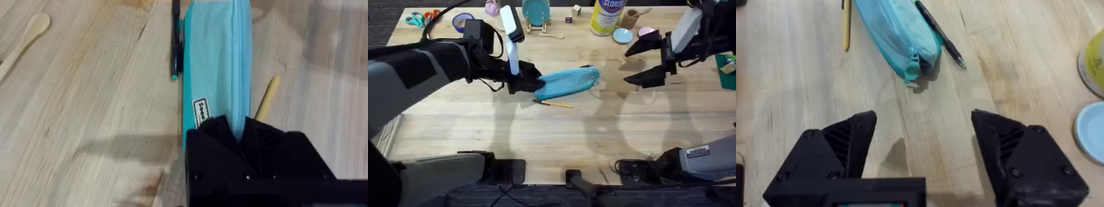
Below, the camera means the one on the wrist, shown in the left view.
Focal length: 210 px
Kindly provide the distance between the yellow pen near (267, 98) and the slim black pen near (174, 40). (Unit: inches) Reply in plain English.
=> ~5.9 inches
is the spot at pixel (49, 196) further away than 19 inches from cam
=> Nope.
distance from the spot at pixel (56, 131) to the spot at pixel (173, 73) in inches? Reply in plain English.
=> I get 6.2 inches.
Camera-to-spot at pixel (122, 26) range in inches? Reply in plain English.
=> Roughly 11.6 inches.
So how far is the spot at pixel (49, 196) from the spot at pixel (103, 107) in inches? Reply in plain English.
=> Around 4.5 inches, point to point.
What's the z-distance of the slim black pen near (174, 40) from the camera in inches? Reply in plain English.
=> Roughly 11.4 inches.
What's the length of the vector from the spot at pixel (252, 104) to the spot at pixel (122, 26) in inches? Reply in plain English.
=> Somewhere around 8.2 inches.
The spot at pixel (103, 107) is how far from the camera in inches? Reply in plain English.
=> 10.3 inches.
